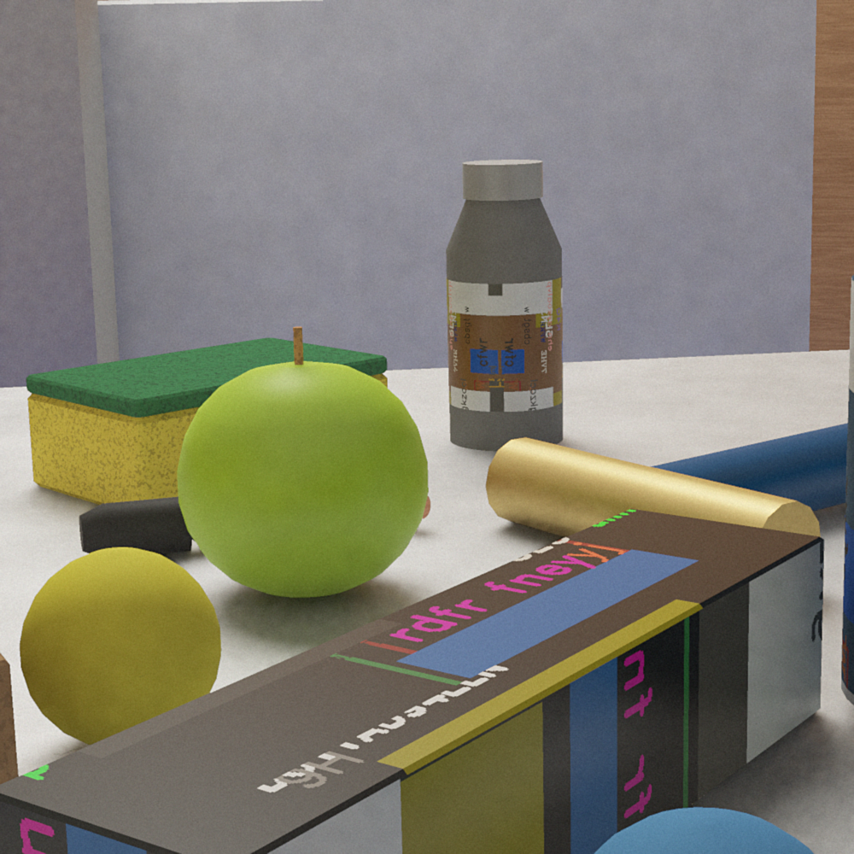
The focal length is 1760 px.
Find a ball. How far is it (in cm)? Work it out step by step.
Position in the image: (118, 642)
Edges: (24, 677), (208, 597)
Span in pixels = √((208 − 24)² + (677 − 597)²) = 201 px
True span ≈ 4.1 cm
Depth = focal length × true span / span in pixels = 1760 × 4.1 / 201 = 35.9 cm
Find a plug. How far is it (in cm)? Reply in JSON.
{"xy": [136, 526], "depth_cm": 51.7}
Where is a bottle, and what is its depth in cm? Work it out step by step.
Position in the image: (504, 310)
Edges: (446, 306), (562, 304)
Span in pixels = √((562 − 446)² + (306 − 304)²) = 116 px
True span ≈ 4.3 cm
Depth = focal length × true span / span in pixels = 1760 × 4.3 / 116 = 65.2 cm
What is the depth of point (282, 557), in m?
0.46
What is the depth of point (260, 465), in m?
0.45
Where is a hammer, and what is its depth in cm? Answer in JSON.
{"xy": [679, 488], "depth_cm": 48.9}
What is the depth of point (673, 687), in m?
0.33
